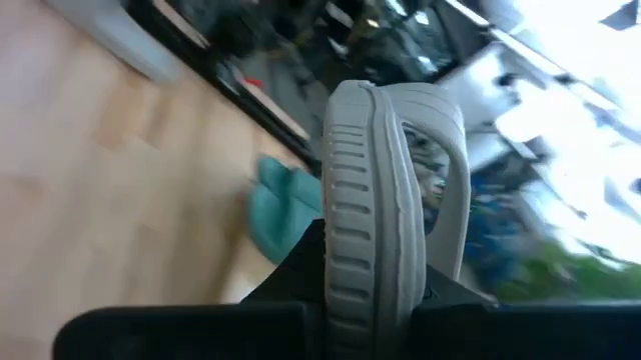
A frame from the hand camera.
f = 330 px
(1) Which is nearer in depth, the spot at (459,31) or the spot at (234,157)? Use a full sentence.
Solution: Between the spot at (459,31) and the spot at (234,157), the one more in the foreground is the spot at (234,157).
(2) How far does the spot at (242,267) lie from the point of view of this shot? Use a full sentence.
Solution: The spot at (242,267) has a depth from the camera of 0.395 m.
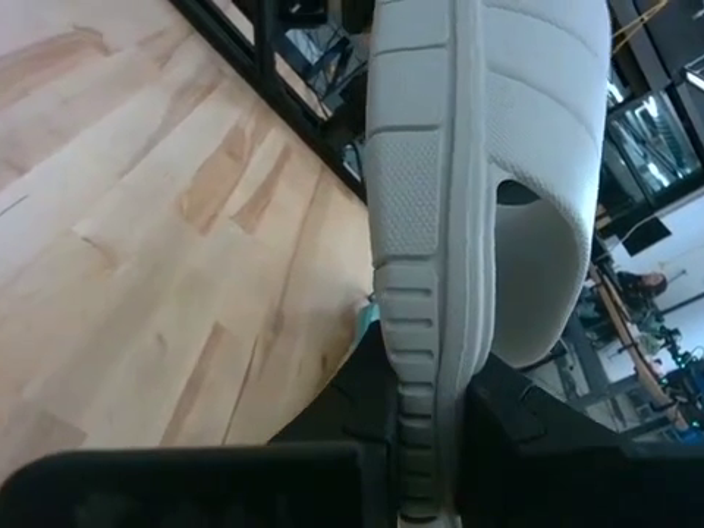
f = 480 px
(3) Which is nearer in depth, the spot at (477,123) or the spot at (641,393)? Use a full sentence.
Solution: Between the spot at (477,123) and the spot at (641,393), the one more in the foreground is the spot at (477,123).
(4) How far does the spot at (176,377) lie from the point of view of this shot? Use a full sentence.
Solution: The spot at (176,377) has a depth from the camera of 0.368 m.
